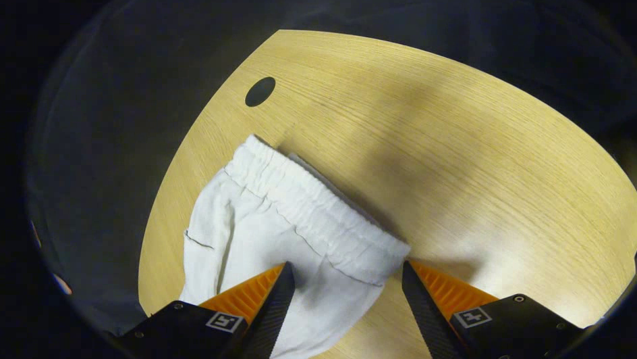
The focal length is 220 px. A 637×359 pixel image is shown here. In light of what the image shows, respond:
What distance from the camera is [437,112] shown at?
160 millimetres

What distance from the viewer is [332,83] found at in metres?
0.22

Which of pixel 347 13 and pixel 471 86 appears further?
pixel 347 13

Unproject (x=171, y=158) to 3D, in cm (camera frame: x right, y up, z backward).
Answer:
(-31.2, 4.7, -37.6)

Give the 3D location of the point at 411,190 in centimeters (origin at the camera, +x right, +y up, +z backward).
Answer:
(7.1, -1.0, -15.4)

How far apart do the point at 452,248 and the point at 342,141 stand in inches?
5.47

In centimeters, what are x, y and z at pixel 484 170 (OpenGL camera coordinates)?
(12.6, 0.7, -13.0)

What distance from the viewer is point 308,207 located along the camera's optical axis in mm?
163

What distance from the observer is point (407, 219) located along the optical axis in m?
0.15

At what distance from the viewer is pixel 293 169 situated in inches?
6.75

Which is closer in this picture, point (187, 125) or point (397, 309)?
point (397, 309)

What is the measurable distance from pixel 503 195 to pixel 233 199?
9.09 inches

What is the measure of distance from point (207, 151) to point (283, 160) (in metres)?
0.20

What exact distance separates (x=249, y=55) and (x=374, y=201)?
15.58 inches

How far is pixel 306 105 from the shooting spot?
22.9 centimetres

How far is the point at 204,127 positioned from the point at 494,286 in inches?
17.72

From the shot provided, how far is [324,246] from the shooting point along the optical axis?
15.3 cm

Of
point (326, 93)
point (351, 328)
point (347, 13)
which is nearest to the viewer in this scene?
point (351, 328)

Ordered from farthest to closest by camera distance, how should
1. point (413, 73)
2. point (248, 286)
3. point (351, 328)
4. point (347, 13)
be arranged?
point (347, 13), point (413, 73), point (351, 328), point (248, 286)

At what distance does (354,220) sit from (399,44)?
0.770ft

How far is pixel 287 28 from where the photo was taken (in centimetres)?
33.9

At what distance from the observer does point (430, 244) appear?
136 mm

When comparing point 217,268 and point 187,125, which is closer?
point 217,268
